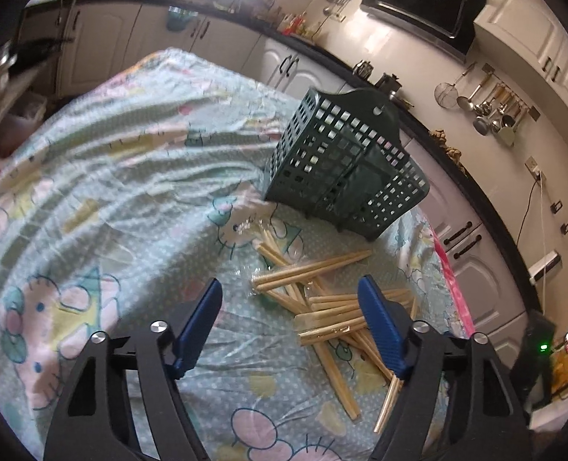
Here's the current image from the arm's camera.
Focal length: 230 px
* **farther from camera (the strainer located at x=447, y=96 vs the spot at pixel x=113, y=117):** strainer located at x=447, y=96
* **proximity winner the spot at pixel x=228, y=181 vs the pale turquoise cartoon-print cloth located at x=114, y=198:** pale turquoise cartoon-print cloth located at x=114, y=198
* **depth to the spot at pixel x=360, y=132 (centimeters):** 25.6
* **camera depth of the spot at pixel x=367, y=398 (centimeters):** 15.2
